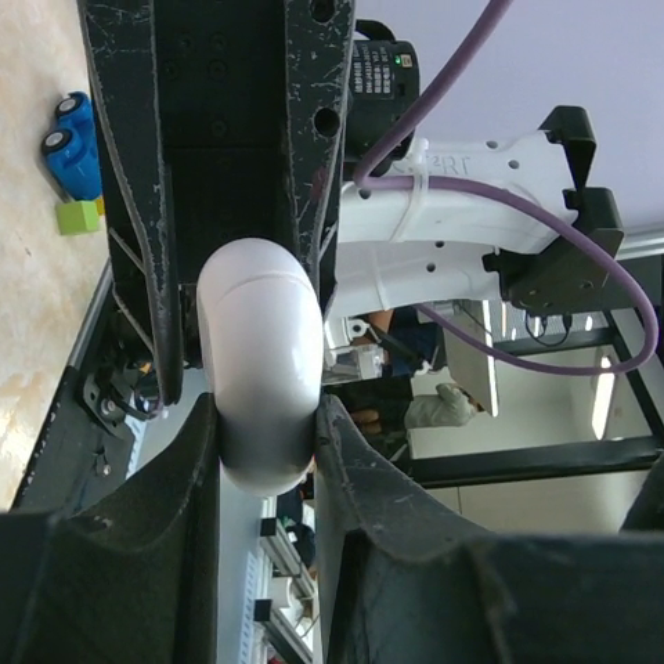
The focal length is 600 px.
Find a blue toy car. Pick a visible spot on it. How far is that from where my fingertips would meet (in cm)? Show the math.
Where the fingertips would meet: at (272, 410), depth ≈ 14.9 cm
Blue toy car: at (69, 141), depth ≈ 49.3 cm
Forward = object depth - fingertip depth = 49.3 - 14.9 = 34.4 cm
Right of the fingertips ≈ -16.8 cm
Down from the fingertips ≈ -17.7 cm
Distance = √(forward² + right² + down²) = √(34.4² + (-16.8)² + (-17.7)²) = 42.2 cm
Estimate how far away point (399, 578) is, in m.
0.053
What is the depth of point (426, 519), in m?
0.078
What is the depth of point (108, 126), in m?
0.171
